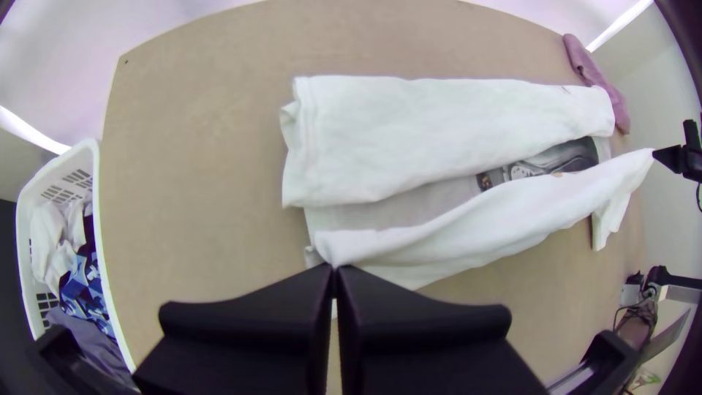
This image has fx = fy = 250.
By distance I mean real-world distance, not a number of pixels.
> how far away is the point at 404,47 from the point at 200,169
280 mm.
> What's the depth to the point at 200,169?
230 mm.
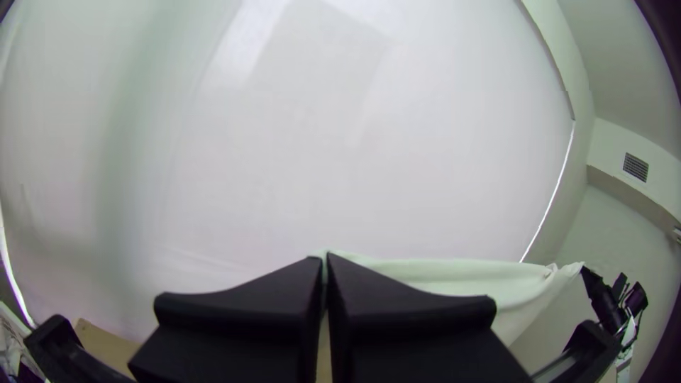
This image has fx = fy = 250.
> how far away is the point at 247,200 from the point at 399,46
382 mm.
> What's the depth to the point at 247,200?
392 mm.
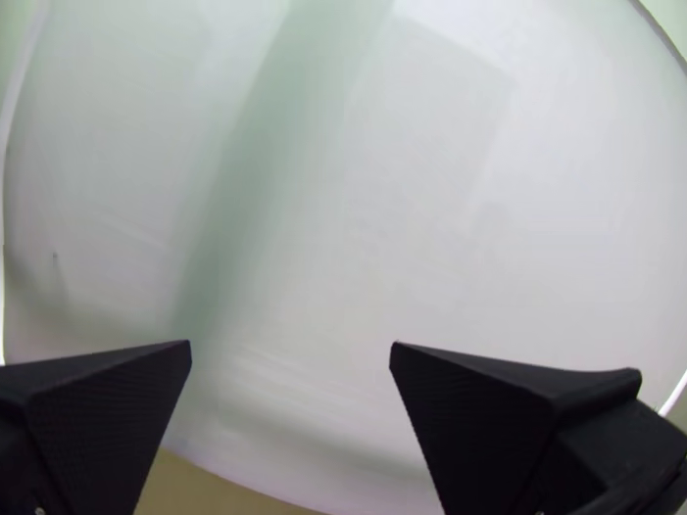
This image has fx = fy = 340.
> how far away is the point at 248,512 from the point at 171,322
379 mm.
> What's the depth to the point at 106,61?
364 mm.
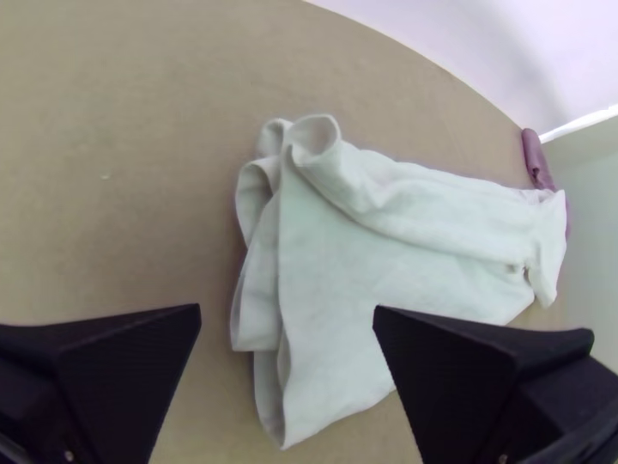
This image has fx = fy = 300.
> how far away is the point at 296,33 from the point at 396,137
134 mm.
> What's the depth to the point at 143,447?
57 mm.
